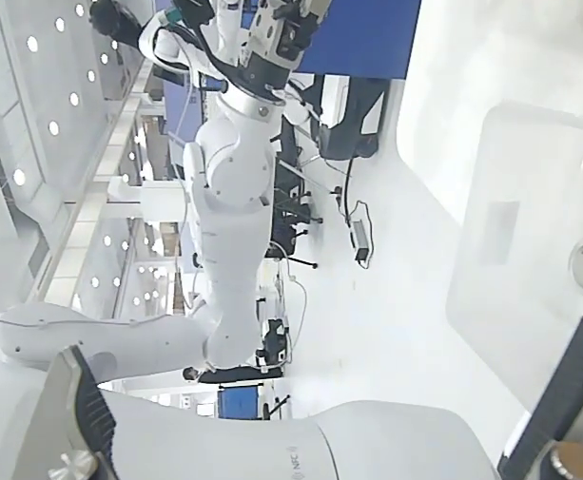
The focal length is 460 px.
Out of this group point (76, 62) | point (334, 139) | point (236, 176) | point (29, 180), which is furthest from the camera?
point (76, 62)

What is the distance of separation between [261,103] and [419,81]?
0.898 feet

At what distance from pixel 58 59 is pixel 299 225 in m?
5.313

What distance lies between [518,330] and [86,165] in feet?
24.457

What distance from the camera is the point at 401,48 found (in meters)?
1.408

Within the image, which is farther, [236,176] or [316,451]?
[236,176]

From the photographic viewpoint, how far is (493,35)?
0.528 metres

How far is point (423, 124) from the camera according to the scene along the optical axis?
0.676 m

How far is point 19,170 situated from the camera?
5822 mm

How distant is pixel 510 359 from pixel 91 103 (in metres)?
8.063

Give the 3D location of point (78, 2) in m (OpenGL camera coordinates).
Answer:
(-3.067, 3.478, -7.286)

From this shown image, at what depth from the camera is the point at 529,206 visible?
40.9 centimetres

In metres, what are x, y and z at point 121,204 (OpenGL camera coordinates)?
(-2.133, 0.455, -6.144)

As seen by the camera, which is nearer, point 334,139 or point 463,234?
point 463,234

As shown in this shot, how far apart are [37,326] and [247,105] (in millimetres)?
370

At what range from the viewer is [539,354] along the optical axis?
0.393 m

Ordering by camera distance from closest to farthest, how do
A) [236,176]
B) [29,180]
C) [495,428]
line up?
[236,176] → [495,428] → [29,180]

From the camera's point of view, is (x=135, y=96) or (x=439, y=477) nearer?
(x=439, y=477)

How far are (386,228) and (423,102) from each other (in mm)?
1730

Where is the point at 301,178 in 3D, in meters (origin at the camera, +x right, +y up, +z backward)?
(0.125, 0.421, -3.308)

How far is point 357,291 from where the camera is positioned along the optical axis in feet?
9.095

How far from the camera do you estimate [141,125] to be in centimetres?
687.8

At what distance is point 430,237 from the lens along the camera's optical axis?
76.42 inches
